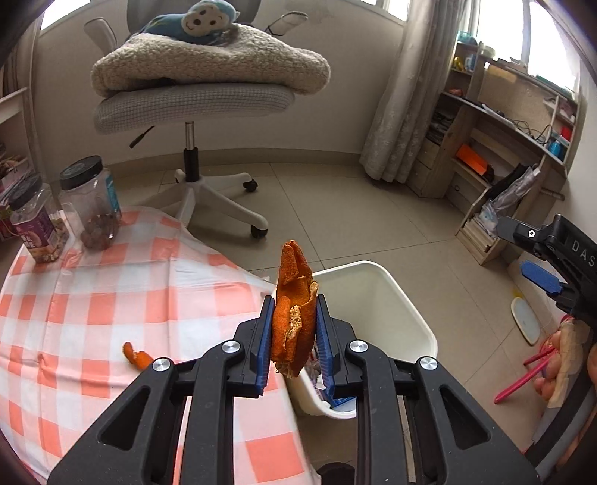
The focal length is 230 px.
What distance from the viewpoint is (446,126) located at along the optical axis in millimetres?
1003

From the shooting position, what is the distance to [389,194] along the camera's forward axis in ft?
4.04

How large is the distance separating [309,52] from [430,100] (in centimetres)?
94.2

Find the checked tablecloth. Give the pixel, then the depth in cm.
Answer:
(112, 291), 27.4 cm

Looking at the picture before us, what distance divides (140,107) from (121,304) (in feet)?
1.10

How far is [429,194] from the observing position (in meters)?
1.32

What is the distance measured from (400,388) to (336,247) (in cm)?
78.3

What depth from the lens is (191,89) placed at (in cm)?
32.8

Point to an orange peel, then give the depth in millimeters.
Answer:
(294, 309), 106 millimeters

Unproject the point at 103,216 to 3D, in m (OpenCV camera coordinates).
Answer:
(-0.341, -0.054, 0.306)

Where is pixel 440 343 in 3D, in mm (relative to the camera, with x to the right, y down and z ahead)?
(478, 314, 590)

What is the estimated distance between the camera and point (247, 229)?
821 millimetres

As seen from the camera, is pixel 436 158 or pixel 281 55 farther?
pixel 436 158

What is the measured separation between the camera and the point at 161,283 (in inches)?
12.07

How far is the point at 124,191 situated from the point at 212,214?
0.55 metres

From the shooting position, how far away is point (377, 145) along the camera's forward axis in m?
1.13

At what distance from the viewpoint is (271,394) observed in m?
0.23

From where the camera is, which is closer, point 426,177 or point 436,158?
point 436,158

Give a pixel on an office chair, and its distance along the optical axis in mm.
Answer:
(194,100), 332 mm

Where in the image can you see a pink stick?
(518, 384)

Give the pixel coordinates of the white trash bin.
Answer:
[406, 306]

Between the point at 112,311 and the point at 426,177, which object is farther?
the point at 426,177
